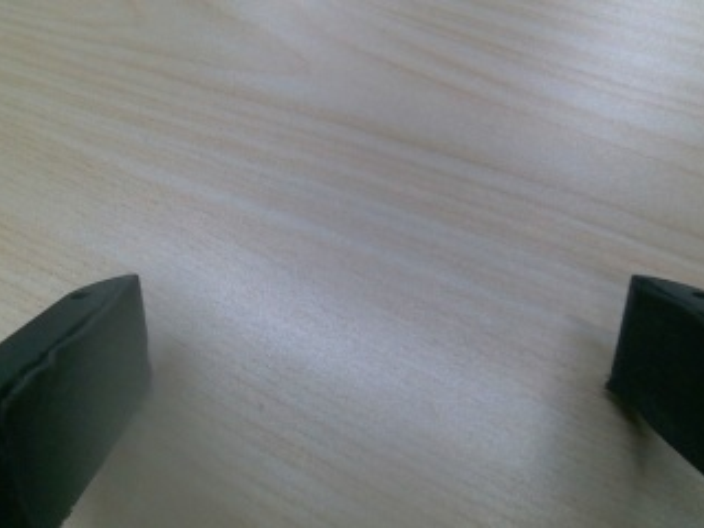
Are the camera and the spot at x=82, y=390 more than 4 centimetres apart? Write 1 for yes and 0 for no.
1
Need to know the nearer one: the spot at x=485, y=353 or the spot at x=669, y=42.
The spot at x=485, y=353, I think.
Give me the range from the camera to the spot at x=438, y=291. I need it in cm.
11.4 centimetres from the camera.
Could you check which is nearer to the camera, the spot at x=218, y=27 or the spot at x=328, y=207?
It looks like the spot at x=328, y=207 is nearer.
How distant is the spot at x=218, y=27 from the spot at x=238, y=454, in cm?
Just about 12.5 centimetres.
